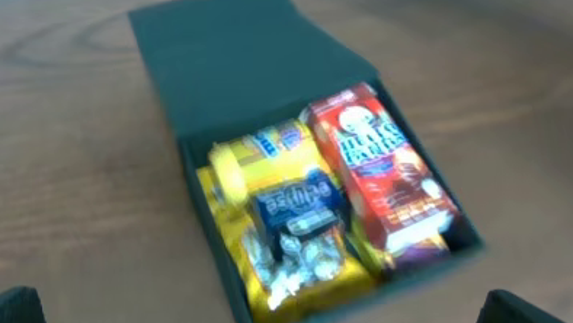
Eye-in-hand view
Is pixel <466, 67> nearer to the camera than pixel <13, 188>, or the other way round?
Answer: pixel <13, 188>
Is pixel <326, 168> nearer to the camera than pixel <262, 58>, or the other way round?
Answer: pixel <326, 168>
Is pixel <224, 194> nearer to the camera than pixel <502, 195>, or the other way round?
Answer: pixel <224, 194>
Measure the straight-line distance from pixel <502, 195> to pixel <262, 58>. Give it in mm.
Answer: 284
